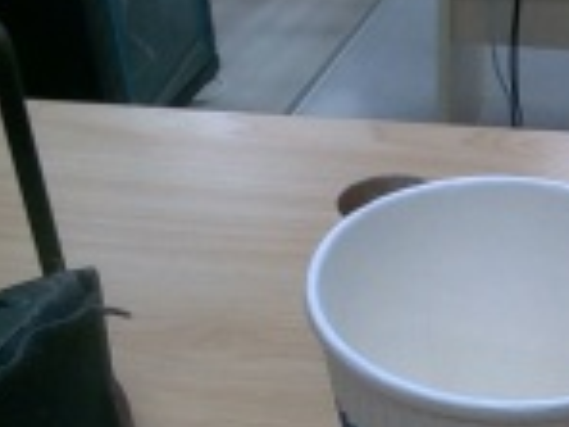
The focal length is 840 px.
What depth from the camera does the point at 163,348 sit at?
301mm

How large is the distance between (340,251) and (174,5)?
188.7 cm

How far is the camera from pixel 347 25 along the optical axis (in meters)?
2.63

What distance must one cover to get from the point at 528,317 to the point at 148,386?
5.33 inches

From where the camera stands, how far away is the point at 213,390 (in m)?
0.28

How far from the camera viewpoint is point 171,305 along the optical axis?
0.32 metres

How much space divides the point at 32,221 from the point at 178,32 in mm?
1826

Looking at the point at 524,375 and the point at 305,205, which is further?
the point at 305,205

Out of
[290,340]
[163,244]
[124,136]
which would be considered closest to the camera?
[290,340]

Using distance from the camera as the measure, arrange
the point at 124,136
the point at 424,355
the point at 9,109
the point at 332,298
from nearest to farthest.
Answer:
the point at 332,298, the point at 424,355, the point at 9,109, the point at 124,136

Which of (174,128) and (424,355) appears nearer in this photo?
(424,355)

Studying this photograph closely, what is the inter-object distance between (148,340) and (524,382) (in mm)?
145

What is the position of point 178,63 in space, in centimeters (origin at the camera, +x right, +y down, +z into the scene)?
(-23.0, -34.3, 202.1)

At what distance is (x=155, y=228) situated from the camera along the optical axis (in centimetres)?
37.1

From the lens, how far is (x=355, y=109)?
2.06 meters

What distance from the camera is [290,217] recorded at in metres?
0.37

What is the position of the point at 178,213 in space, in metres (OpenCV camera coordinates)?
(-0.044, 0.000, 0.383)

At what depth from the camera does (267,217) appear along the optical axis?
1.218ft

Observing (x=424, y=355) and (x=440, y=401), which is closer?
(x=440, y=401)

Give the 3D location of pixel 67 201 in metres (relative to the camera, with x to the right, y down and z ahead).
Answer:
(-0.094, -0.005, 0.402)

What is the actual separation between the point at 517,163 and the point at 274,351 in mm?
172

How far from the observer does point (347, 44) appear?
8.158 feet
